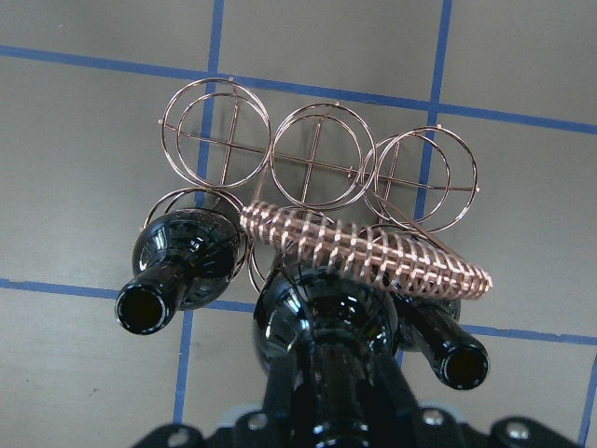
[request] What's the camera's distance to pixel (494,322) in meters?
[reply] Around 0.489 m
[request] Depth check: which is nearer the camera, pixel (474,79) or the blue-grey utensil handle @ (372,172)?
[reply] Not in frame
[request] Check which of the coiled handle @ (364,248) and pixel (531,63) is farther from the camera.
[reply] Pixel (531,63)
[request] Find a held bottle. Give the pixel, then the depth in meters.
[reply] (326,318), 0.181 m
